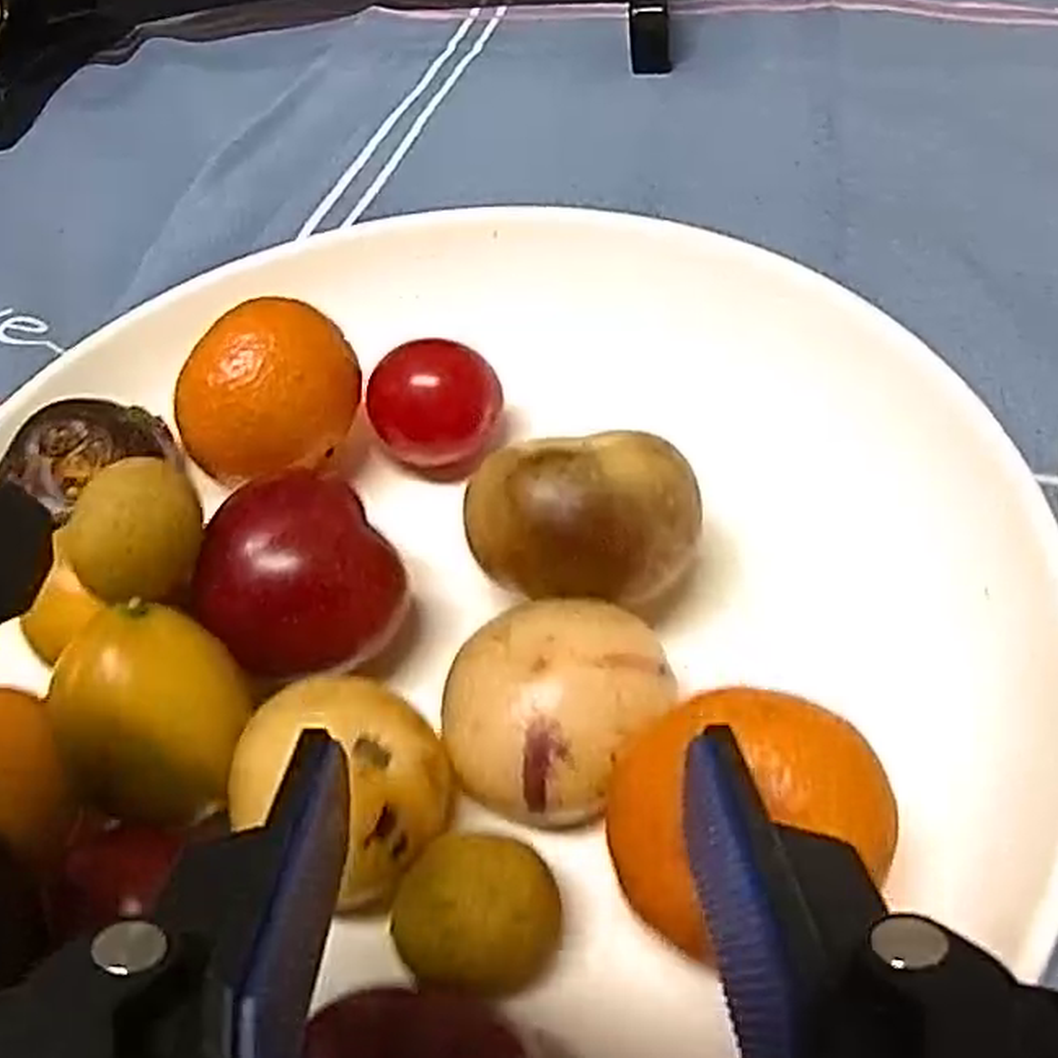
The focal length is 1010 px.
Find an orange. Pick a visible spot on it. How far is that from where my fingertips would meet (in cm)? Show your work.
Where the fingertips would meet: pixel (528, 779), depth ≈ 12.9 cm
Orange: pixel (266, 398), depth ≈ 21.1 cm
Ahead = object depth - fingertip depth = 21.1 - 12.9 = 8.2 cm
Right of the fingertips ≈ -5.6 cm
Down from the fingertips ≈ -5.9 cm
Straight-line distance = sqrt(ahead^2 + right^2 + down^2) = sqrt(8.2^2 + (-5.6)^2 + (-5.9)^2) = 11.6 cm
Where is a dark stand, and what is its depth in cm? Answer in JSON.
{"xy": [57, 15], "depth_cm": 47.7}
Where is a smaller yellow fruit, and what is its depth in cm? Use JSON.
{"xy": [473, 920], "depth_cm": 14.3}
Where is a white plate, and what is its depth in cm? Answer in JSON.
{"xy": [881, 566], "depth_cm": 19.6}
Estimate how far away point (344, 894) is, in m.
0.150
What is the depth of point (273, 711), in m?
0.158
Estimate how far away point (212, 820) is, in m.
0.165
